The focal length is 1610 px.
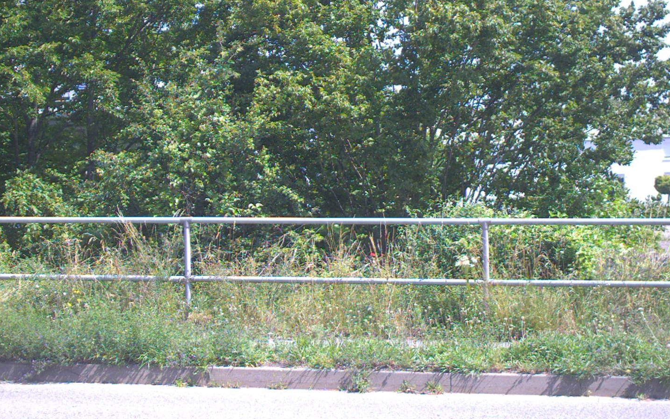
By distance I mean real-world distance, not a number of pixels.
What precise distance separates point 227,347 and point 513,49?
22.4 ft

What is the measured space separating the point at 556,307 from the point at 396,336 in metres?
1.56

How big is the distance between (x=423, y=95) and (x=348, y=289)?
283 centimetres

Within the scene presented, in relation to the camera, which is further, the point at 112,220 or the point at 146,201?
the point at 112,220

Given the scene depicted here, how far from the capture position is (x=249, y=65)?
19.3 m

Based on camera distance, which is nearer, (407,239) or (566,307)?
(566,307)

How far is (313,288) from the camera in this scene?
1656 cm

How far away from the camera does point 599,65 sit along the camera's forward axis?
20111 millimetres

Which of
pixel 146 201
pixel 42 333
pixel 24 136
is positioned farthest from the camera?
pixel 24 136

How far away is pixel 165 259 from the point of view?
54.1 ft

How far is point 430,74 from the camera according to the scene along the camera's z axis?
17765 mm

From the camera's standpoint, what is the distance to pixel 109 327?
1337 cm

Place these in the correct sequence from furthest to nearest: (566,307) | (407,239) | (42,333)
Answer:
(407,239)
(566,307)
(42,333)

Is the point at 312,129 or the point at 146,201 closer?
the point at 146,201

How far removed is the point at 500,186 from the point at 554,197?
26.1 inches

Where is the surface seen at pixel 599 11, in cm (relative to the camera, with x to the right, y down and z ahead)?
(304, -227, 1857)

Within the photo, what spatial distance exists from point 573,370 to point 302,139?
7.42m

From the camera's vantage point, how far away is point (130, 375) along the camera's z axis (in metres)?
13.2

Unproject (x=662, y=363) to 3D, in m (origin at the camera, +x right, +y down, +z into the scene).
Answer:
(2.55, 1.19, 12.64)

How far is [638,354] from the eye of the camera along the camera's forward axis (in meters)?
12.7

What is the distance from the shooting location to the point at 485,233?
16778 millimetres

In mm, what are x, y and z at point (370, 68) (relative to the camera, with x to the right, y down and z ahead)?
(400, -1586, 18279)

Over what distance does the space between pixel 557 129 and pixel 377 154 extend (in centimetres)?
363
